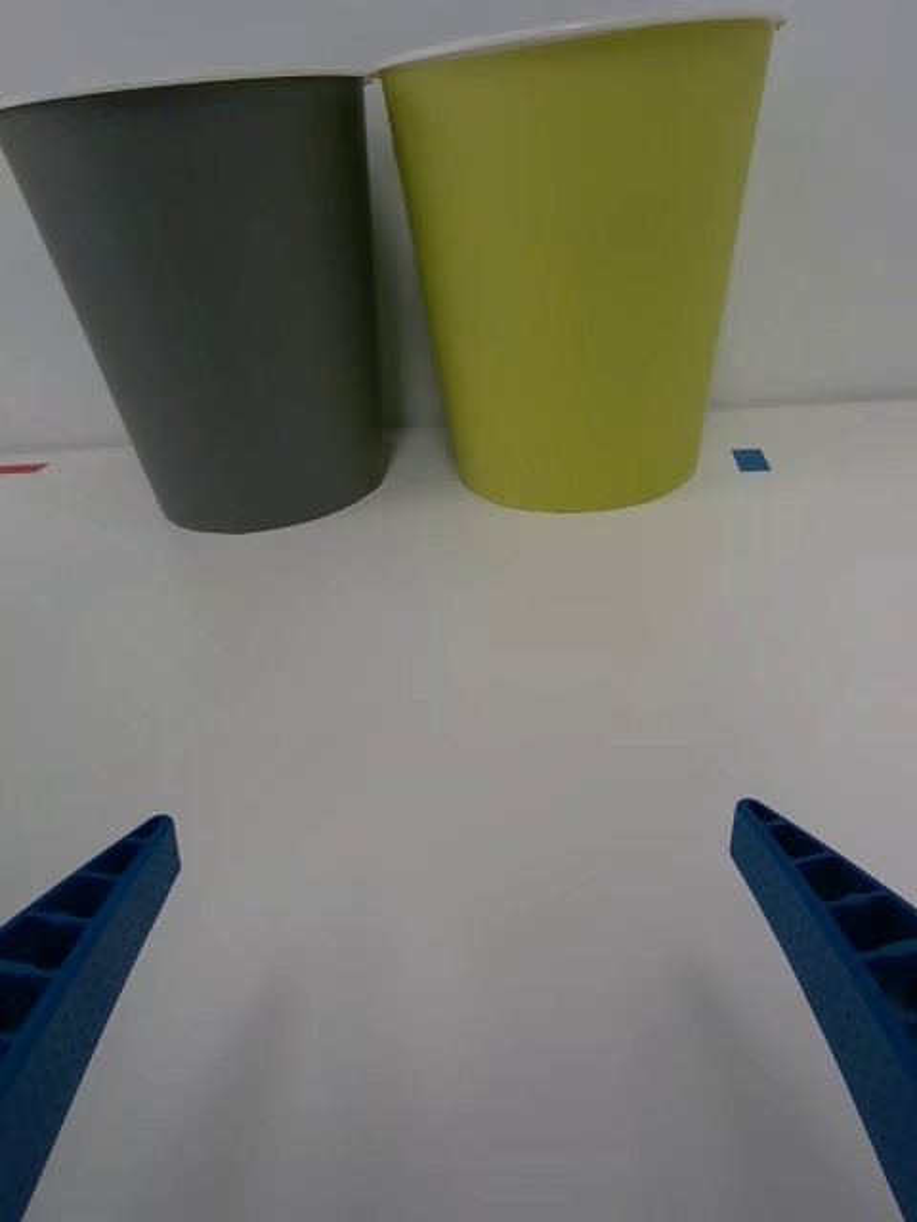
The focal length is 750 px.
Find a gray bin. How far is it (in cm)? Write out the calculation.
Pixel: (224, 277)
Edges: (179, 85), (211, 529)
Size in the image = sqrt((211 - 179)^2 + (529 - 85)^2) = 445 px
Real size: about 22.9 cm
Distance from the camera = focal length * real size / size in the image = 750 * 22.9 / 445 = 38.6 cm
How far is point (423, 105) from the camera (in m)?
0.344
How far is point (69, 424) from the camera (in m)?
0.625
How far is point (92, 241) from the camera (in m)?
0.364
